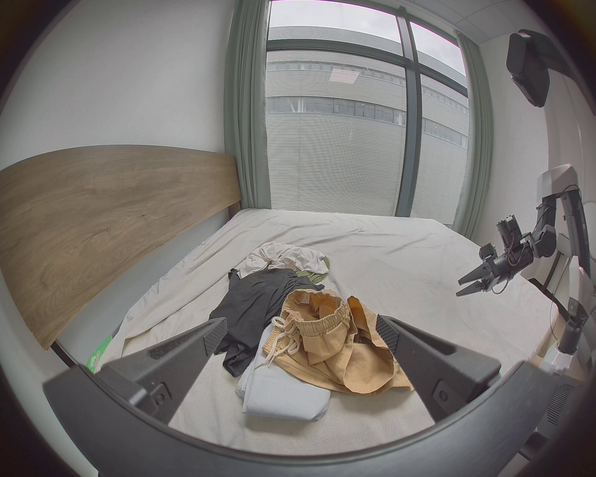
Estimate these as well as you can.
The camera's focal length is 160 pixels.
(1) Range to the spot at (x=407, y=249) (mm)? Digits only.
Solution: 756
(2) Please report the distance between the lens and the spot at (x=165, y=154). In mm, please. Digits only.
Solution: 510
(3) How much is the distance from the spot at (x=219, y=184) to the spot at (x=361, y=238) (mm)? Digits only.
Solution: 978
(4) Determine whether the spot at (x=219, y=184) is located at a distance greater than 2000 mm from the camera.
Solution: No
